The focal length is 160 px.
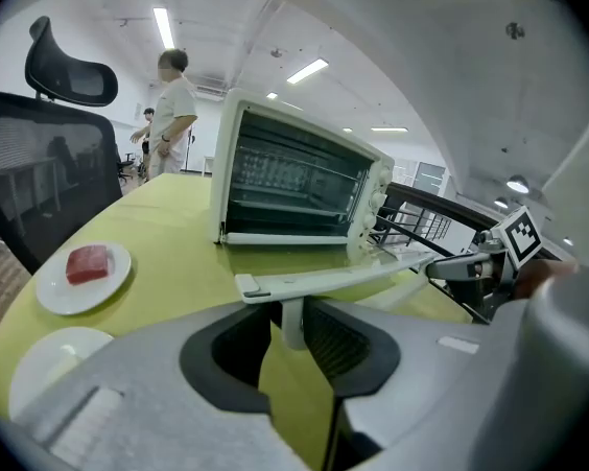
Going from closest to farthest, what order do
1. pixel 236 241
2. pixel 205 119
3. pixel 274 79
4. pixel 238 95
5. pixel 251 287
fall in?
pixel 251 287 < pixel 238 95 < pixel 236 241 < pixel 274 79 < pixel 205 119

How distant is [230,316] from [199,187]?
2.394 ft

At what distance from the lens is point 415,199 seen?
2.435 feet

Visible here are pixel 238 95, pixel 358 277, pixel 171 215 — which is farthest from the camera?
pixel 171 215

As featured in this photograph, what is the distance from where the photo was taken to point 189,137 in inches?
152.86

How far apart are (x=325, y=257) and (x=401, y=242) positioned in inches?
119.02

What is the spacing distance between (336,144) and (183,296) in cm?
37.3

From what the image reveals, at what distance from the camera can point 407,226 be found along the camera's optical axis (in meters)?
2.50

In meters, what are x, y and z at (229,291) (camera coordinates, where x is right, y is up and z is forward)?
(-0.089, -0.079, 0.203)

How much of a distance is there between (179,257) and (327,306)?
249 millimetres

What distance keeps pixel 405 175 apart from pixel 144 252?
563.9cm

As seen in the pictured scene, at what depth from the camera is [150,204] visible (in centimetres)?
35.5

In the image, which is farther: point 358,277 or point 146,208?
point 146,208

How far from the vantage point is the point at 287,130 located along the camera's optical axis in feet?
0.83

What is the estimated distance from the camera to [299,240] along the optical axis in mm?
342

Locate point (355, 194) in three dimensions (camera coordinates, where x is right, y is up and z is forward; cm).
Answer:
(16.5, 10.7, 40.1)

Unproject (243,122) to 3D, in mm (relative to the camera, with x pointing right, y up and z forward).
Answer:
(-87, 195, 226)

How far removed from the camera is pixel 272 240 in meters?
0.31

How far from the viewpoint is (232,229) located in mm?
318

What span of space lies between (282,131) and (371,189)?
10.28 inches

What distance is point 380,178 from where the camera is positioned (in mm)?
363

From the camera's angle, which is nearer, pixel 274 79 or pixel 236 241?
pixel 236 241

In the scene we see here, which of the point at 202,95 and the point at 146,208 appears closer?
the point at 146,208
